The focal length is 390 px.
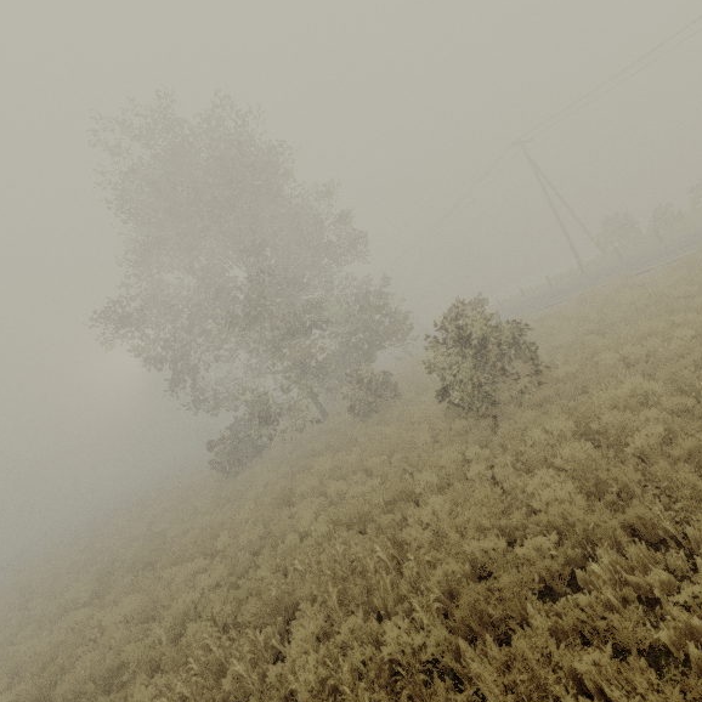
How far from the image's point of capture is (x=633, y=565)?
440cm

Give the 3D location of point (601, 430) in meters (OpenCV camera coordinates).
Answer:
(4.30, 1.36, 6.77)

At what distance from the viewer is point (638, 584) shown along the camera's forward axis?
4.26 meters

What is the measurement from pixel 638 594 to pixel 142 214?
22.9 metres

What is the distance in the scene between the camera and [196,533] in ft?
43.5

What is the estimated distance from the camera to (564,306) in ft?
65.1

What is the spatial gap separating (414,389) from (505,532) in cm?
1236

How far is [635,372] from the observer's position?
875cm

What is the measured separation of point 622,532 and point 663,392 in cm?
415

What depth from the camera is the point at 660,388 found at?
7.42 metres

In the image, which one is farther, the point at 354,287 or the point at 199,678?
the point at 354,287

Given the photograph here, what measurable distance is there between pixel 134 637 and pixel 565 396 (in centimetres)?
1109

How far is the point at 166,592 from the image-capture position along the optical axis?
1006 cm

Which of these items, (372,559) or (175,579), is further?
(175,579)

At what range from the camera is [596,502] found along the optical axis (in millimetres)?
5360

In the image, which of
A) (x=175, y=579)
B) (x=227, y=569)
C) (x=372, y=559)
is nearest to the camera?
(x=372, y=559)

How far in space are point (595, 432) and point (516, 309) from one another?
21.8 meters

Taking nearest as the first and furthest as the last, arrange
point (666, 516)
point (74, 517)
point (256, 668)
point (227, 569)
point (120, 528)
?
1. point (666, 516)
2. point (256, 668)
3. point (227, 569)
4. point (120, 528)
5. point (74, 517)

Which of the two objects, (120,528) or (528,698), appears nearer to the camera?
(528,698)

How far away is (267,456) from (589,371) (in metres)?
18.1

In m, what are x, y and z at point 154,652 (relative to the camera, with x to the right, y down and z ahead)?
(-3.85, 5.91, 7.67)

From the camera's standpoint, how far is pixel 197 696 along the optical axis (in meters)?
5.78
